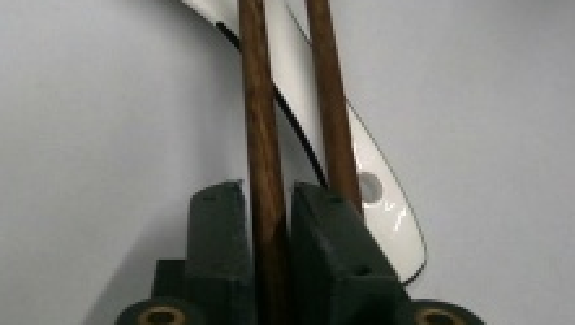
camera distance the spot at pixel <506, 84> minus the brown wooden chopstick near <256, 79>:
2.1 inches
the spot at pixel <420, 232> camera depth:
4.8 inches
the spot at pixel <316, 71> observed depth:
4.3 inches
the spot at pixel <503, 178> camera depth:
5.5 inches
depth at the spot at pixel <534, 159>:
5.7 inches
